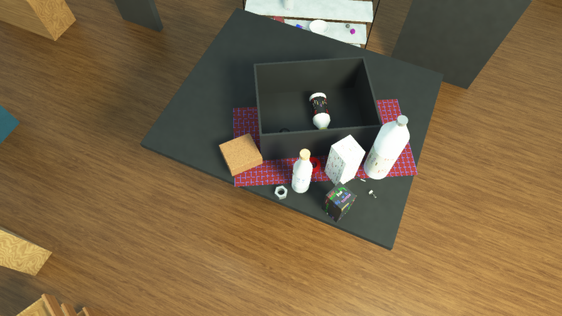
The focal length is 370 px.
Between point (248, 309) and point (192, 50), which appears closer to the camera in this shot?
point (248, 309)

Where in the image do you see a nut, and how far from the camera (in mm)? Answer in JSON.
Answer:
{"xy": [280, 189], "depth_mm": 1252}

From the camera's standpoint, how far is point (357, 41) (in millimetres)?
2342

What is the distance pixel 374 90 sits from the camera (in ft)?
4.812

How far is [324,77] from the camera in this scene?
54.89 inches

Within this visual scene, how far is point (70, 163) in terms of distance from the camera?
2.128 meters

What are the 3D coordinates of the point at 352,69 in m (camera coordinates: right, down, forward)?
(0.266, -0.329, 1.371)

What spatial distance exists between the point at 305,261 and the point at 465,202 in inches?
37.72

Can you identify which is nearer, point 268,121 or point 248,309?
point 268,121

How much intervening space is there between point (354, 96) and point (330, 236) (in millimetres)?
829

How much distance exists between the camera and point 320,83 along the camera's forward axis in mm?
1425

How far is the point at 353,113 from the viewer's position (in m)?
1.409

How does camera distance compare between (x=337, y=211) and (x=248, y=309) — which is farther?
(x=248, y=309)

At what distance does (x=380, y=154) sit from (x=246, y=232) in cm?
102.9

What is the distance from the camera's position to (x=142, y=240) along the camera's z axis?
1.926m

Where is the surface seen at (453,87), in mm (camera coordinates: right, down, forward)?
(1139, -465, 2420)

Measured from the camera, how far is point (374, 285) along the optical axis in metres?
1.836

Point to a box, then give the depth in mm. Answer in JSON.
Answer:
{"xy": [241, 154], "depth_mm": 1269}

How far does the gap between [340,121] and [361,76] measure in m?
0.179
